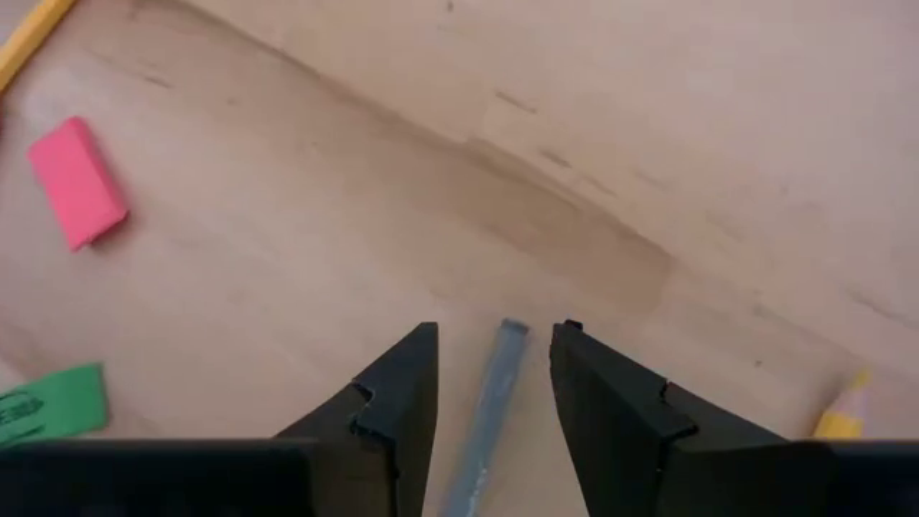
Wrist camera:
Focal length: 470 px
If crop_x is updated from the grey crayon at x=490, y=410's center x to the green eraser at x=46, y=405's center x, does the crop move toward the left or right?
left

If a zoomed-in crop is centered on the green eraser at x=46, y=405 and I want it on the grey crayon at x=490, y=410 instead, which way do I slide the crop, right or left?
right

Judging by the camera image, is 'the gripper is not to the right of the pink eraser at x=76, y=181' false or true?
false

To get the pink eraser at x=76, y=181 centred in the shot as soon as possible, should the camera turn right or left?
left

